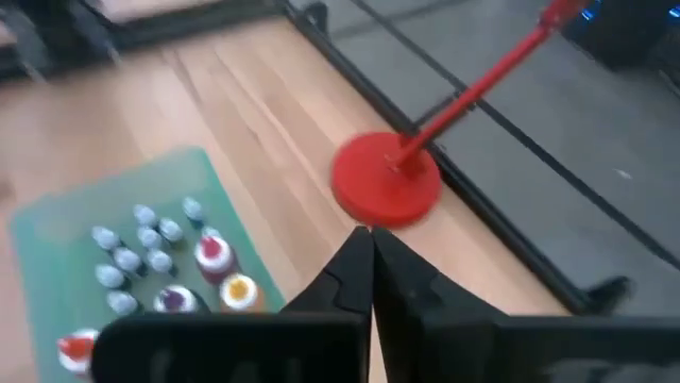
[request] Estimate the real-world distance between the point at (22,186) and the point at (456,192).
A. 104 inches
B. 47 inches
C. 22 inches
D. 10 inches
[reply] C
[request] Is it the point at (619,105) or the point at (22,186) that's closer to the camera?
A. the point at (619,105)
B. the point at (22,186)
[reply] B
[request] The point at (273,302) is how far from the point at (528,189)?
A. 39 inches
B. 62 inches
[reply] B
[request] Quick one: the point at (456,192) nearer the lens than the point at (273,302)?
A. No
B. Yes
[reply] A
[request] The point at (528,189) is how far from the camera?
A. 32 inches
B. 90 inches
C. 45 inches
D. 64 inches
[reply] D
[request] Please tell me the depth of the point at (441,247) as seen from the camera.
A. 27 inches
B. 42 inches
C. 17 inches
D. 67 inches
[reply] C
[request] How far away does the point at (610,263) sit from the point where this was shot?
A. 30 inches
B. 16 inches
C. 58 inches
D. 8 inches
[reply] C
